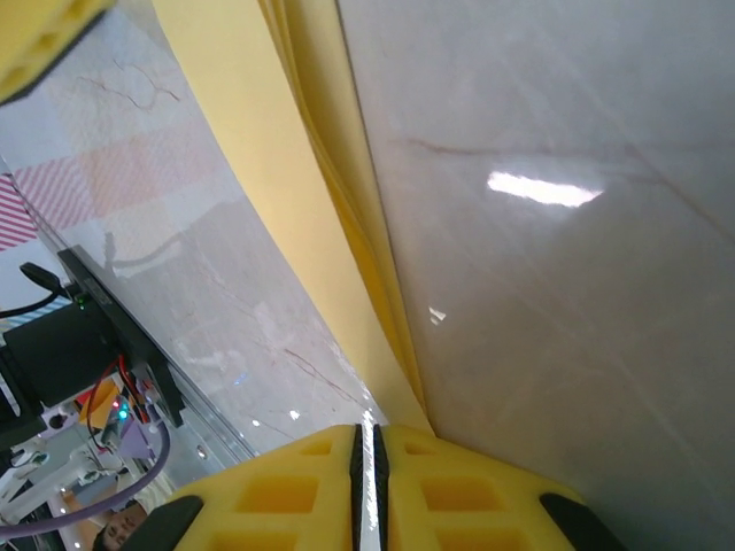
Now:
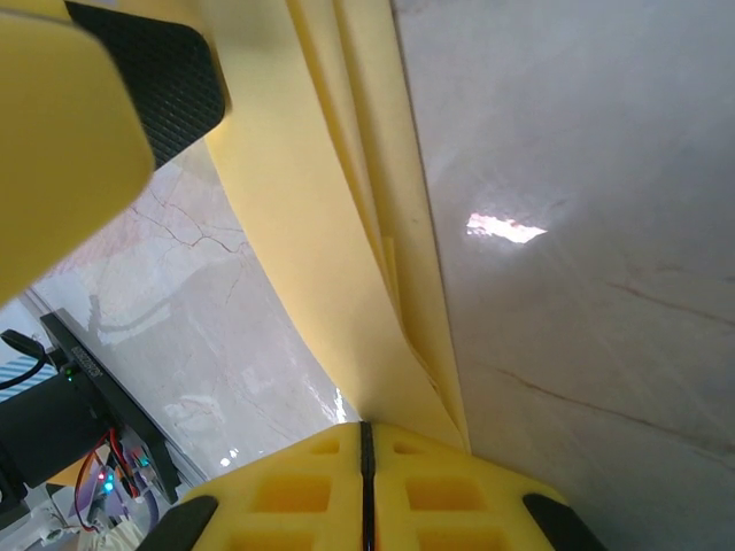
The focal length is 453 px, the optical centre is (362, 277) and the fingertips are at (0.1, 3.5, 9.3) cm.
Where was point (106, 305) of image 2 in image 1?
[119, 242]
